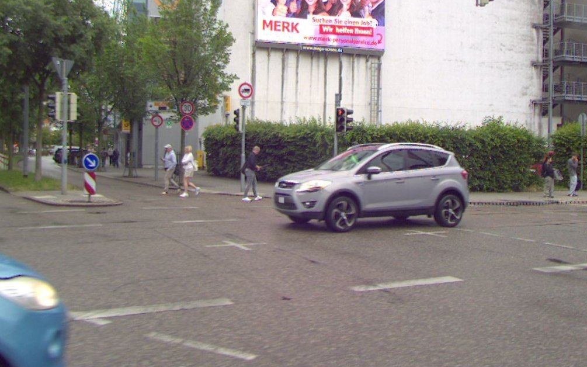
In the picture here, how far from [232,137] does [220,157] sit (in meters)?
2.09

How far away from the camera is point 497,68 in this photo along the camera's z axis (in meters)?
44.0

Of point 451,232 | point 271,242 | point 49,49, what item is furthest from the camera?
point 49,49

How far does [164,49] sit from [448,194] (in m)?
14.9

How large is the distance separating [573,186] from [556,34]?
32526 millimetres

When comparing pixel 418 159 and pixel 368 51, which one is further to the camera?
pixel 368 51

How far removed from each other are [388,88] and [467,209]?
97.0 feet

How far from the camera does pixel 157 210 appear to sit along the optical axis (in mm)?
13375

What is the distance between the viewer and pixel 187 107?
78.9 ft

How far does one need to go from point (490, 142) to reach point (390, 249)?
57.0ft

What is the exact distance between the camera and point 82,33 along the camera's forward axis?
2034cm

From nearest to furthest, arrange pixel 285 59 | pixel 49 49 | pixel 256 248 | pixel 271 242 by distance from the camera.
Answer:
pixel 256 248 < pixel 271 242 < pixel 49 49 < pixel 285 59

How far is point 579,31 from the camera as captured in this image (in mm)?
48749

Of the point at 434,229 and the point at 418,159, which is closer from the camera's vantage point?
the point at 434,229

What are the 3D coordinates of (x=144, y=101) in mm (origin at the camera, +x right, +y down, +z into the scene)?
(-7272, -3851, 27738)

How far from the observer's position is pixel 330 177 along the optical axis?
11.2 metres

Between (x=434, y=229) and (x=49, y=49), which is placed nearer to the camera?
(x=434, y=229)

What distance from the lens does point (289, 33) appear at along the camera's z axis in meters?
37.6

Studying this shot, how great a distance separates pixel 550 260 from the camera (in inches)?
323

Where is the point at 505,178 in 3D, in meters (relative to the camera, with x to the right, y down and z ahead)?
(9.12, -0.23, 24.92)

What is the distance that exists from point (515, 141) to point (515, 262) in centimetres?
1824

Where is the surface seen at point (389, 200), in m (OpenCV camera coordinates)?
(1.92, 0.31, 11.57)

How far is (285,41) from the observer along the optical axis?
3763cm
